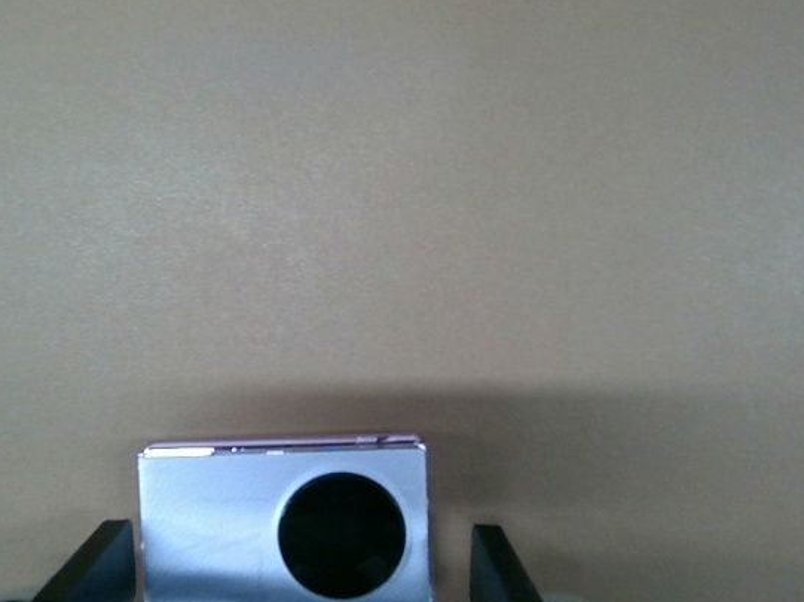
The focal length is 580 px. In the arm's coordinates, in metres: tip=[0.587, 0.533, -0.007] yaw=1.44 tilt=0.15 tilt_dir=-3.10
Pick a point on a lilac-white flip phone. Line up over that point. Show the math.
Lilac-white flip phone: at (283, 565)
Where the gripper would land: (307, 538)
Offset right in the image ≈ -0.003 m
Offset up in the image ≈ 0.004 m
Image right, in the arm's axes = (cos(yaw), sin(yaw)) = (cos(1.44), sin(1.44)) = (0.130, 0.991)
Image up, in the arm's axes = (-sin(yaw), cos(yaw)) = (-0.991, 0.130)
Move = offset right × image right + offset up × image up = -0.003 × (0.130, 0.991) + 0.004 × (-0.991, 0.130) = (-0.004, -0.002) m
Goal = tip + move = (0.587, 0.533) + (-0.004, -0.002) = (0.583, 0.531) m
Length of the move = √((-0.004)² + (-0.002)²) = 0.004 m
Already lined up (within 0.02 m)? 0.004 < 0.02, so yes
